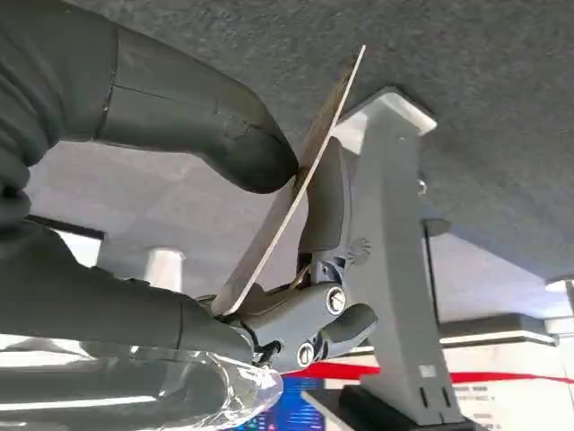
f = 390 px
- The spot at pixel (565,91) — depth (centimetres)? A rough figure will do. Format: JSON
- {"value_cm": 125}
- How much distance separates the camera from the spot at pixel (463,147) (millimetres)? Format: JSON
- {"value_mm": 1546}
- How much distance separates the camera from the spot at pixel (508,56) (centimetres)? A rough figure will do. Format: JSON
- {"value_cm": 113}
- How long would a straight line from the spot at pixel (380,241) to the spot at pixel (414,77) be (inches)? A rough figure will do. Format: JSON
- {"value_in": 21}
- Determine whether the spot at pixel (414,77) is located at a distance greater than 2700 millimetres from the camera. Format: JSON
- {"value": false}
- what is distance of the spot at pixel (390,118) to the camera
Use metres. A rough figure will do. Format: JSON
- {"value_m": 1.29}
